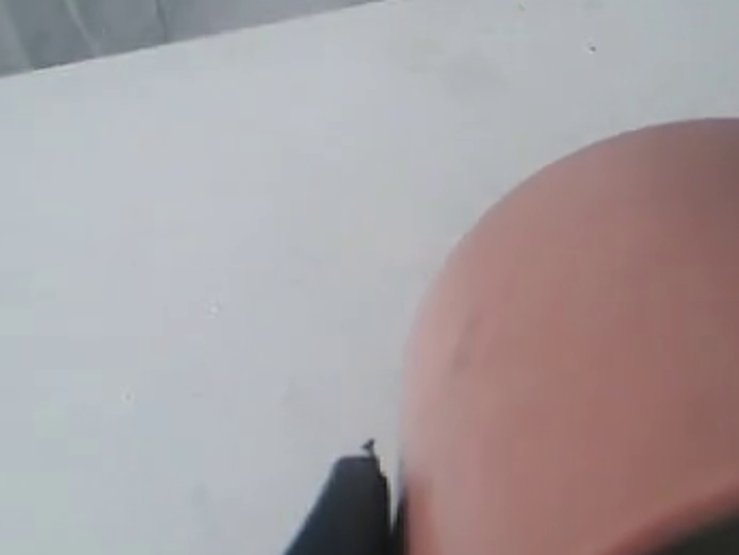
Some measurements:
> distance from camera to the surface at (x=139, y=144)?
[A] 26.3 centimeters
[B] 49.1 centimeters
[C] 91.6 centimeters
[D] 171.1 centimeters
B
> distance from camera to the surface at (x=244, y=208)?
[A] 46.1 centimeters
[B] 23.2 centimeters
A
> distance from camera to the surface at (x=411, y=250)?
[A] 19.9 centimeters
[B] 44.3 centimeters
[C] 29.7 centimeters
B
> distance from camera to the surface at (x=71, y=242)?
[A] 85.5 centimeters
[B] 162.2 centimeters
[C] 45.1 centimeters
C
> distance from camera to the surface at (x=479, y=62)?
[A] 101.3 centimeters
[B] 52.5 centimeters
B
